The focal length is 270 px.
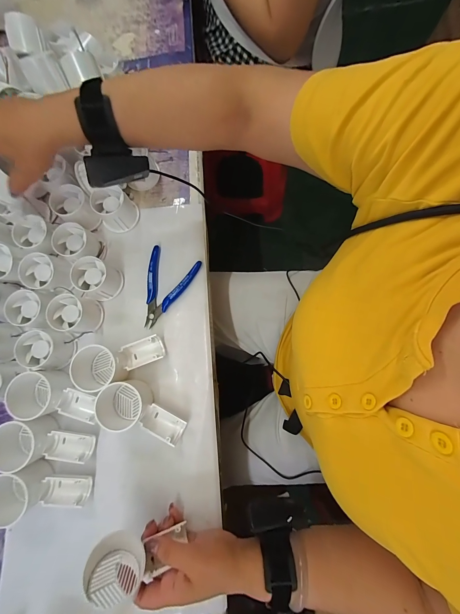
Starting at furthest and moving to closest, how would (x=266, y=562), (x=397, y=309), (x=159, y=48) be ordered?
(x=159, y=48) → (x=266, y=562) → (x=397, y=309)

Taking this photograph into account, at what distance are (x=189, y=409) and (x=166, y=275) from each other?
200 mm

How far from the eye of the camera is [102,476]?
37.1 cm

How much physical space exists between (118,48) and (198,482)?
0.758 m

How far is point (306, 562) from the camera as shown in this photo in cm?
30.7

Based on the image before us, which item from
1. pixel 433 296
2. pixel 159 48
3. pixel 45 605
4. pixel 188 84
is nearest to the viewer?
pixel 433 296

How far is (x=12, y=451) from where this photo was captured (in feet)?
1.214

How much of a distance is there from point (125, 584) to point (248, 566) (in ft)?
0.450

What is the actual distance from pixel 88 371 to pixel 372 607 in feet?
1.414

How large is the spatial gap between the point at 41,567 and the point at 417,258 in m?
0.550

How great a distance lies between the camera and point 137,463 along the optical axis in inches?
14.54

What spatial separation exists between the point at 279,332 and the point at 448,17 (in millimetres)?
1582

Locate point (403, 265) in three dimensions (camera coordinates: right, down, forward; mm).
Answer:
(121, -29, 186)

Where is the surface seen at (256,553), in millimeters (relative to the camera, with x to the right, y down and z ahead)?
(30, 285, 309)

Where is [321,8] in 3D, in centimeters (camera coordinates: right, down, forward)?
(18.5, -59.8, 53.4)

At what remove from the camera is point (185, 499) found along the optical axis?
357 millimetres

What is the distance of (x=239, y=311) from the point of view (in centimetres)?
53.1

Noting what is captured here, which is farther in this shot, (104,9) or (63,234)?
(104,9)

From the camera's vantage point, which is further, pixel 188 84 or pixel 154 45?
pixel 154 45

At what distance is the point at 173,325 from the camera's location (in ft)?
1.316

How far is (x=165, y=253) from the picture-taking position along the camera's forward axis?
414mm

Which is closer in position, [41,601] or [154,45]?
[41,601]

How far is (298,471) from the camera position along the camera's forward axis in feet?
1.653
